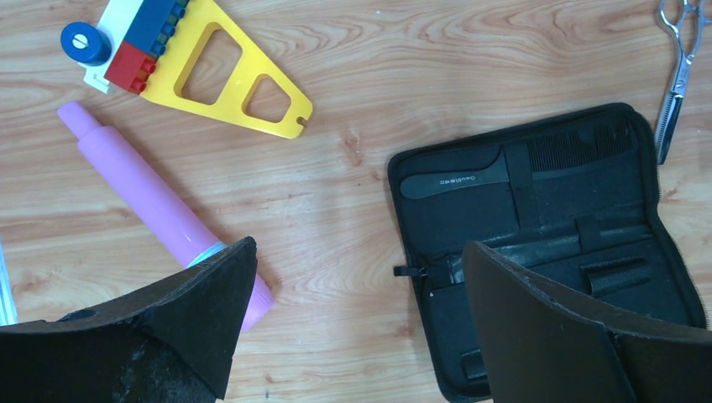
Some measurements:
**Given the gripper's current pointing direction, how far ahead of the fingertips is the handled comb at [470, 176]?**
13.2 centimetres

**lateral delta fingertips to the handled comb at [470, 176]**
Right by 9.3 centimetres

